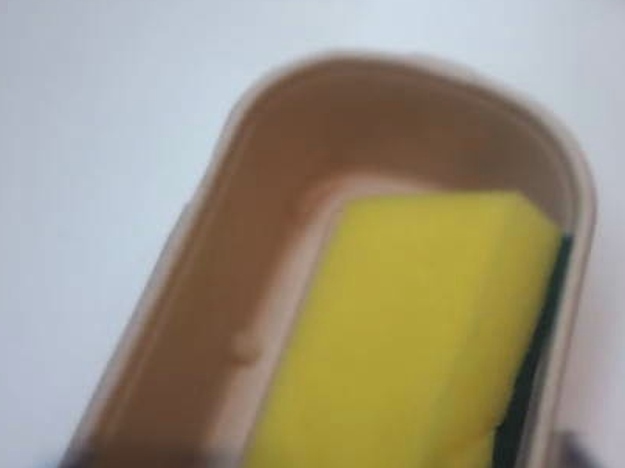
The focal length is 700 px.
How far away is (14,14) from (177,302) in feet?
0.531

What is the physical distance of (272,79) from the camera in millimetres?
213

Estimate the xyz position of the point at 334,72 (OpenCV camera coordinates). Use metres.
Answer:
(0.007, -0.051, 0.219)

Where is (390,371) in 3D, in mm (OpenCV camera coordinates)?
(20, 35, 179)

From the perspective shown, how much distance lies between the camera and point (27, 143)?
26.9 cm

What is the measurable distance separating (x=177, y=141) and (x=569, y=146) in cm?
14.2

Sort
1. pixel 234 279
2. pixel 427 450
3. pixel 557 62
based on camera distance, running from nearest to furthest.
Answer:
pixel 427 450 < pixel 234 279 < pixel 557 62

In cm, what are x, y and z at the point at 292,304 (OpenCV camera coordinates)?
(-0.7, 2.4, 24.2)

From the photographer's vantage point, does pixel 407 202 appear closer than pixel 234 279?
Yes

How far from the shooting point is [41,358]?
0.792 ft

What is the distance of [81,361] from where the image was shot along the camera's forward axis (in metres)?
0.240

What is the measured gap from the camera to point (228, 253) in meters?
0.217

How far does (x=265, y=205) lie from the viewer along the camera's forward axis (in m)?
0.231

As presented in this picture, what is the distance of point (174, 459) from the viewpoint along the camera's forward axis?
21.4cm

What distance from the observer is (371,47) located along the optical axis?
0.278 m

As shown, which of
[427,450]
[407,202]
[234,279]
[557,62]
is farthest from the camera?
[557,62]

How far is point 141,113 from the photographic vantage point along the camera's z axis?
0.271 m

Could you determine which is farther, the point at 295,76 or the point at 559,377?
the point at 295,76

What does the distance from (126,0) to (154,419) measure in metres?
0.173

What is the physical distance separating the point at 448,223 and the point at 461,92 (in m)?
0.052

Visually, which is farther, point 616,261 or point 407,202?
point 616,261

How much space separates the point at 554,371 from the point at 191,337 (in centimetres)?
10.1

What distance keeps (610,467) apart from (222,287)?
134 mm
